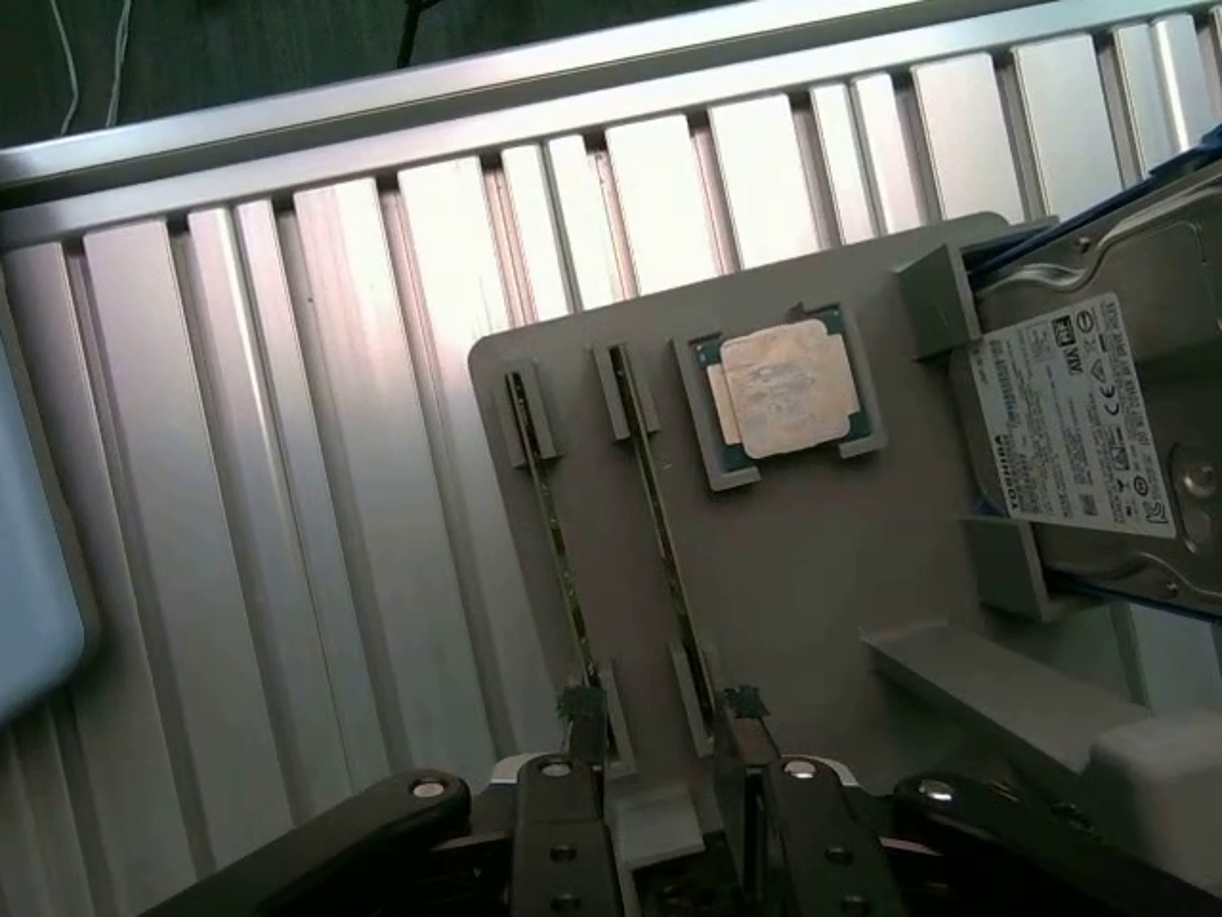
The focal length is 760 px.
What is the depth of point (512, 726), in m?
0.279
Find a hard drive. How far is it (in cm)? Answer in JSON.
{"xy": [1089, 390], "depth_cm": 19.5}
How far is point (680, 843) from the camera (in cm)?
23.9
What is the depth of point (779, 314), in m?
0.272
